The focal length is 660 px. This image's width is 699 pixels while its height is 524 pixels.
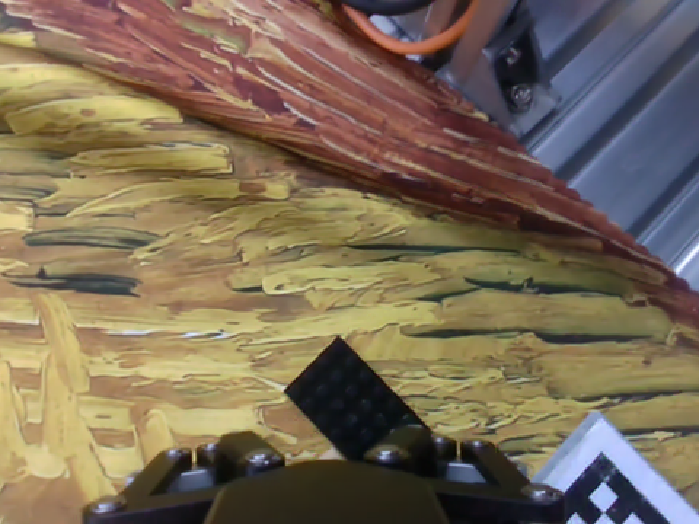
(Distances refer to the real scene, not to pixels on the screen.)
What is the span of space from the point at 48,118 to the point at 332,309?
0.135 meters

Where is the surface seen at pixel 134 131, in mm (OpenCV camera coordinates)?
(-83, -51, 254)

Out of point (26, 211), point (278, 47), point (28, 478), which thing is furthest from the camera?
point (278, 47)

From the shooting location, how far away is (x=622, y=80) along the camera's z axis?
0.305 metres

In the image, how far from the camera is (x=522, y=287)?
0.275 metres

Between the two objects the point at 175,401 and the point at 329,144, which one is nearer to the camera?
the point at 175,401

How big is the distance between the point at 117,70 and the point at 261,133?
0.223 ft

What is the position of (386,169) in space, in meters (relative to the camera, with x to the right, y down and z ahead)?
(0.016, -0.040, 0.286)

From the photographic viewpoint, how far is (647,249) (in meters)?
0.288

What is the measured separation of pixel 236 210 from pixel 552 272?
13.4 cm

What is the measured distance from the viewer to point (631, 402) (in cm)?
27.2

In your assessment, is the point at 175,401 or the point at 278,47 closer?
the point at 175,401

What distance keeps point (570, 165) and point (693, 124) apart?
6.3 cm

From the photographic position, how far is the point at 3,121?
26.3cm

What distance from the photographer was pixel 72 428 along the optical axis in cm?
25.0

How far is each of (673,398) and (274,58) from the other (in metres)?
0.220

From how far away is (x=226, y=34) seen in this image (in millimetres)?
290

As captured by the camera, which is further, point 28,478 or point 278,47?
point 278,47

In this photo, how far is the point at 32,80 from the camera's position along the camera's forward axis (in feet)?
0.825

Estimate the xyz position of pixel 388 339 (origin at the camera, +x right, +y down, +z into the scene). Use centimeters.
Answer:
(1.6, 3.2, 26.8)

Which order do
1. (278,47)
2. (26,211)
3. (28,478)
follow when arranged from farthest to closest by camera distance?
1. (278,47)
2. (26,211)
3. (28,478)

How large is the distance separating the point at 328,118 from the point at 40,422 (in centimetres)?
16.9

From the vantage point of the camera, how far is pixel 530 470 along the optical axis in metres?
0.264
